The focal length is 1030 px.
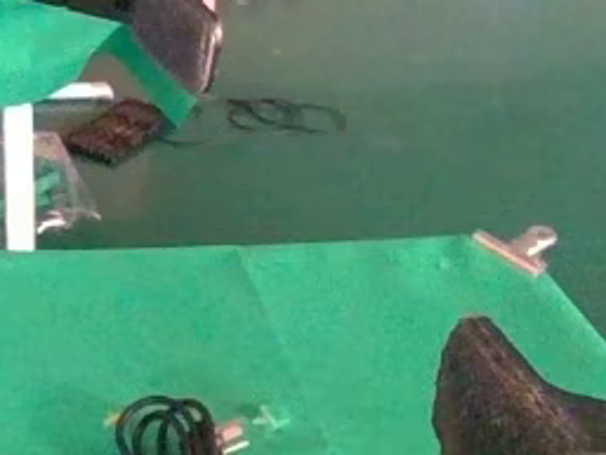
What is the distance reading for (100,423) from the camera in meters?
0.742

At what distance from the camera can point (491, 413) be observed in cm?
13.7

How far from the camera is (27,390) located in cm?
76.0

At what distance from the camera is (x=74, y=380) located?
0.780 m

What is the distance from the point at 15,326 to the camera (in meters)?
0.827

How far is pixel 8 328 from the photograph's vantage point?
821 millimetres

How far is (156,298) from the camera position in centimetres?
88.8

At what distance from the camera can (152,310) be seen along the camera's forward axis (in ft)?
2.854

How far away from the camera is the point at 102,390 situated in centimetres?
77.4
